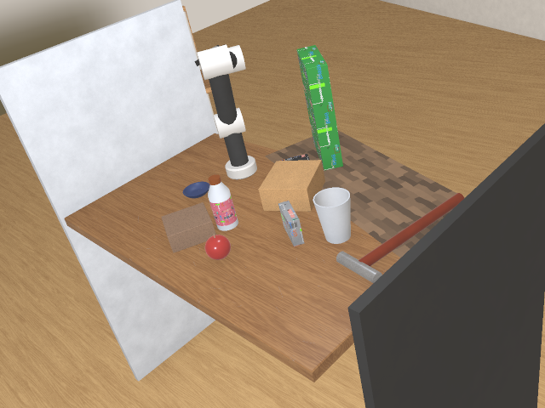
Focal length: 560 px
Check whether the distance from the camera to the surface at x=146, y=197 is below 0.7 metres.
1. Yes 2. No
2
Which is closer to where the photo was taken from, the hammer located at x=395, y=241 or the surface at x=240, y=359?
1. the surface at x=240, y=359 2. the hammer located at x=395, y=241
2
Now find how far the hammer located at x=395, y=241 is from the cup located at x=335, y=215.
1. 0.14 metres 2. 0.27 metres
1
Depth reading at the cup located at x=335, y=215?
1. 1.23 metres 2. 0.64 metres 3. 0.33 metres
1
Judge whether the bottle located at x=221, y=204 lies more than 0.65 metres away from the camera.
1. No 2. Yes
2
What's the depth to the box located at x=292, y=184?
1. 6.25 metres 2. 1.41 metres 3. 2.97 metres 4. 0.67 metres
2
